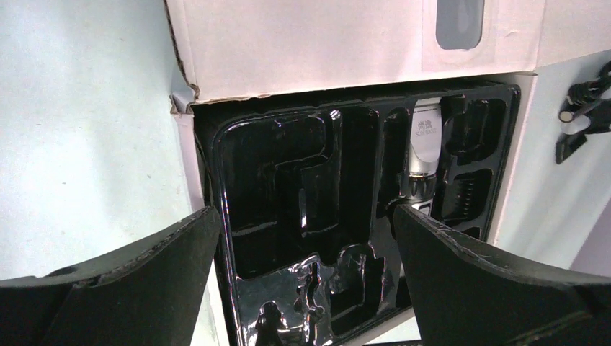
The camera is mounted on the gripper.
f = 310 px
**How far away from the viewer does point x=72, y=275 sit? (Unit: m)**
Approximately 0.069m.

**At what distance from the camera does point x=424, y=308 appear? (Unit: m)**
About 0.112m from the camera.

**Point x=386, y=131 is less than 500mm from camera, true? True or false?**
True

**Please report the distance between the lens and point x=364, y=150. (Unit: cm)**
Depth: 21.3cm.

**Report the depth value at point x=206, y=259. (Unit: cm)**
13.4cm from the camera.

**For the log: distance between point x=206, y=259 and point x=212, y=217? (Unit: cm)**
About 1.9cm, straight-line.

